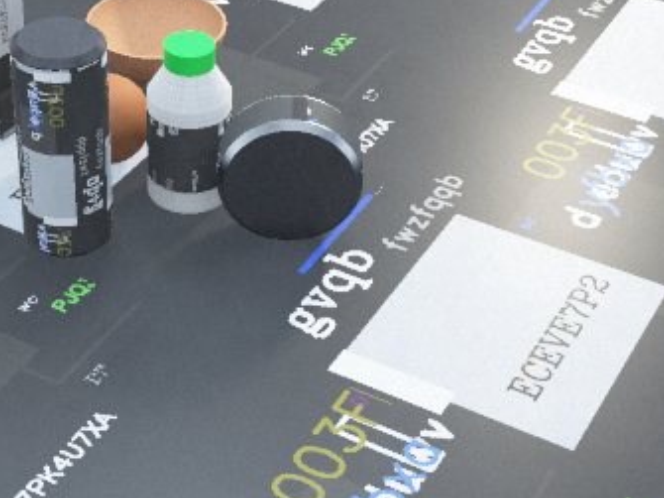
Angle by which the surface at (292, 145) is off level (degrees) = 90
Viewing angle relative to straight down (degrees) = 52
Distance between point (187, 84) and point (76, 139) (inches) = 3.2
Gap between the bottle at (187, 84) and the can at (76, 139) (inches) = 1.3
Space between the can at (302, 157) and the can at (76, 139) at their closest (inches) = 2.4
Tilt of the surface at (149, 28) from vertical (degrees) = 42
